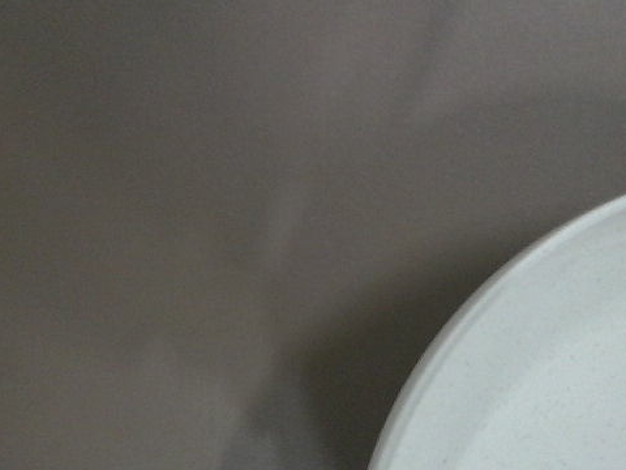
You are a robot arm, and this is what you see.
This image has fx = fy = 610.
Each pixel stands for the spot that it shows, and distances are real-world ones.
[INFO] the point at (x=543, y=457) ↔ the point at (x=552, y=358) distance: 3 centimetres.
[INFO] estimated 3D distance, the point at (x=91, y=246) to the point at (x=480, y=109): 12 centimetres.
[INFO] true distance the point at (x=625, y=251) to the point at (x=47, y=317): 17 centimetres.
